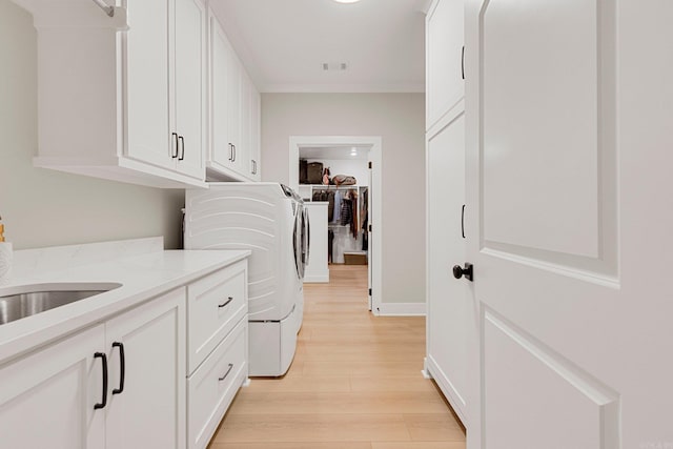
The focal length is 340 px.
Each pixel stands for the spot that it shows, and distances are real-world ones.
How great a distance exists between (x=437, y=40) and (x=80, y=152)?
1.96m

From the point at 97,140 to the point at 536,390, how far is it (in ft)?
5.17

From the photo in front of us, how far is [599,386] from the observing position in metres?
0.54

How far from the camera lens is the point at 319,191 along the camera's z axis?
740 centimetres

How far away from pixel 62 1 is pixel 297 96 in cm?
271

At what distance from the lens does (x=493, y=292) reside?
919 mm

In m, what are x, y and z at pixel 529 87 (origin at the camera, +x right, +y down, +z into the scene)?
(0.42, -0.30, 0.74)

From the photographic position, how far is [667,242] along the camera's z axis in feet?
1.40

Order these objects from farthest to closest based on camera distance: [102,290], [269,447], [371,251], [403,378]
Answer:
[371,251]
[403,378]
[269,447]
[102,290]

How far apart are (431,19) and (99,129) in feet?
6.67

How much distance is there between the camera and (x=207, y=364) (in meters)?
1.49

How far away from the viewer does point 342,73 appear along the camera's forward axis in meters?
3.42

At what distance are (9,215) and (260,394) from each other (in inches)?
59.6

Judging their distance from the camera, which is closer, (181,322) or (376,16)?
(181,322)

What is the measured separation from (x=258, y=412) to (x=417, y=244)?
2465 mm

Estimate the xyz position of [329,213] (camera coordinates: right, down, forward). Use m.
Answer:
(-0.15, -0.23, 7.27)

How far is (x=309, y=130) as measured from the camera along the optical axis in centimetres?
379

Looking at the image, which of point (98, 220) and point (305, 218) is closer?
point (98, 220)

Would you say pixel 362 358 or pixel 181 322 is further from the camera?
pixel 362 358

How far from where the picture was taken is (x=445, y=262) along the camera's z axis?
6.35ft

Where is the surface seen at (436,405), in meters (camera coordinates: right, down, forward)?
(0.57, 1.02, 1.91)

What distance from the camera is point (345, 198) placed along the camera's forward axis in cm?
738

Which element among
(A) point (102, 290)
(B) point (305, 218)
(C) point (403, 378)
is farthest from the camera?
(B) point (305, 218)
